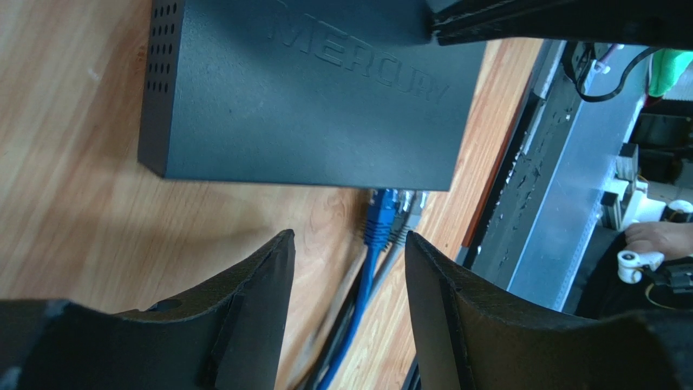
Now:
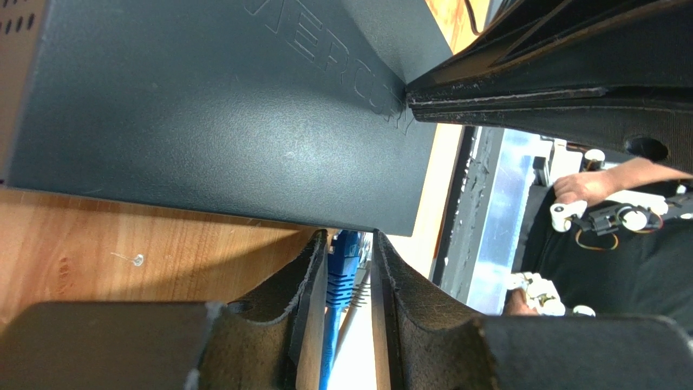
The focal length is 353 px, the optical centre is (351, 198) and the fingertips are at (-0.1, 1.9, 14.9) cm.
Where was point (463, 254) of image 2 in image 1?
[500, 253]
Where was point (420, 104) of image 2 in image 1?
[443, 24]
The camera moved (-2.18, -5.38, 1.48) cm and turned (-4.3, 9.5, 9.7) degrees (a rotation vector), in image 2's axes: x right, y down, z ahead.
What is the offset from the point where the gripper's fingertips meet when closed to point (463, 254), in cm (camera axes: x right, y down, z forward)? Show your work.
Match in image 1: (500, 253)
Lens distortion: small
With the camera's turn undone = (500, 253) rotated by (4.3, -9.5, -9.7) degrees = (439, 204)
Disparity in y = 204 - 254 = -50 px
Pixels from centre = 204 - 198 = 6 px
Depth = (focal length · move down - pixels from centre · move ahead) / disparity = (353 · (-5.38) - 6 · 1.48) / (-50) = (-1899.14 - 8.88) / (-50) = -1908.02 / (-50) = 38.2 cm
Right of the camera = (x - centre x) · depth / focal length = (463 - 351) · 38.2 / 353 = 12.1 cm
Down from the camera = (y - centre y) · depth / focal length = (254 - 198) · 38.2 / 353 = 6.1 cm
From the fingertips = (right, down, depth) - fingertips = (12.1, 6.1, 38.2) - (-0.1, 1.9, 14.9) = (12.2, 4.2, 23.3) cm
If I closed now, would that point be between the fingertips? no
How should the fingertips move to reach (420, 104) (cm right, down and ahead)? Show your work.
Match in image 1: (443, 24)
Lens distortion: small
With the camera's turn undone = (443, 24) rotated by (4.3, -9.5, -9.7) degrees = (352, -14)
Disparity in y = -14 - 104 = -118 px
Pixels from centre = -14 - 198 = -212 px
Depth = (focal length · move down - pixels from centre · move ahead) / disparity = (353 · (-5.38) - (-212) · 1.48) / (-118) = (-1899.14 - (-313.76)) / (-118) = -1585.38 / (-118) = 13.4 cm
Right of the camera = (x - centre x) · depth / focal length = (420 - 351) · 13.4 / 353 = 2.6 cm
Down from the camera = (y - centre y) · depth / focal length = (104 - 198) · 13.4 / 353 = -3.6 cm
From the fingertips = (right, down, depth) - fingertips = (2.6, -3.6, 13.4) - (-0.1, 1.9, 14.9) = (2.7, -5.5, -1.5) cm
If I closed now, would that point be between the fingertips? no
